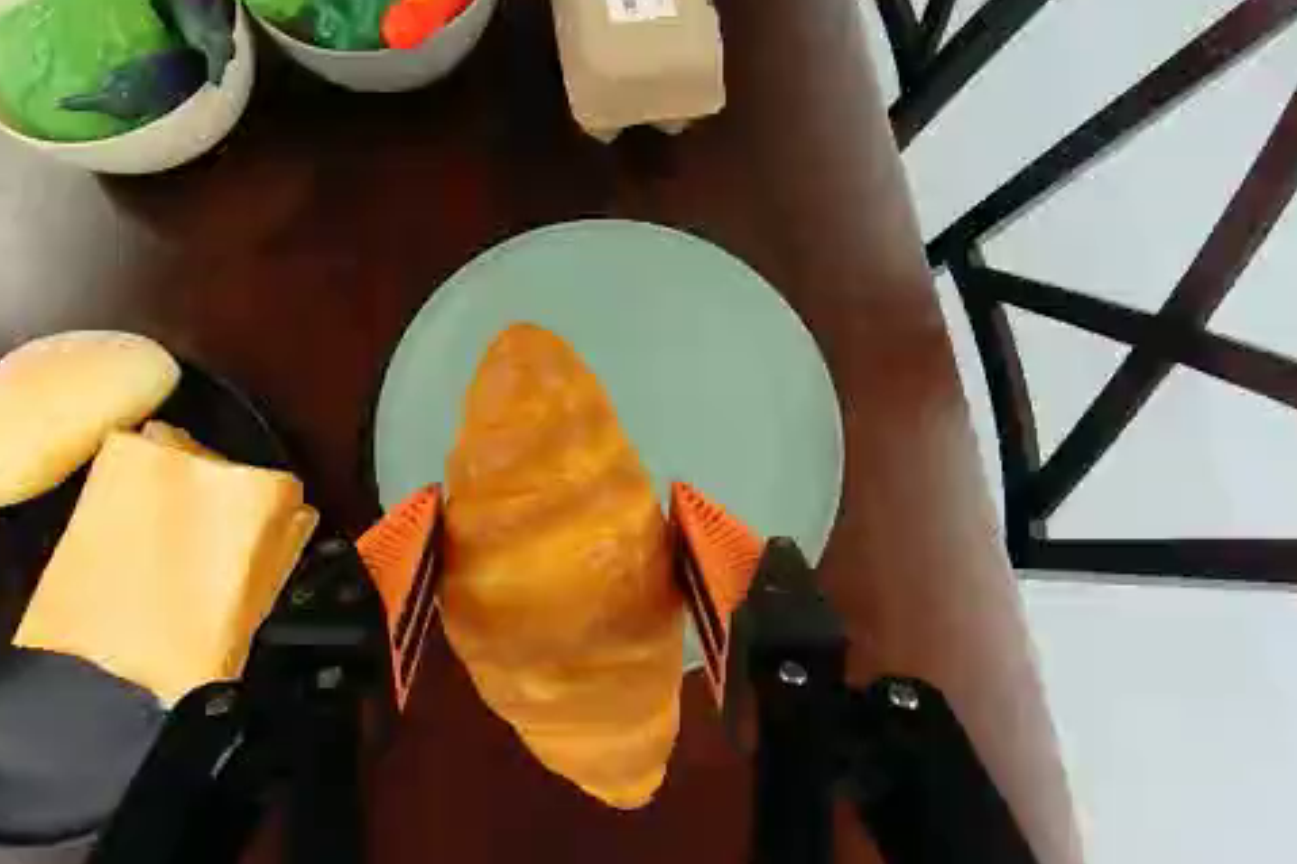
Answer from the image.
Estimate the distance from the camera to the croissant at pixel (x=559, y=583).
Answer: 0.154m
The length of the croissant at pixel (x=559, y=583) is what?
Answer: 0.113m
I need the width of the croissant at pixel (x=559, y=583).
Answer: 0.057m
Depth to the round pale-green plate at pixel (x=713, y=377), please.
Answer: 0.374m
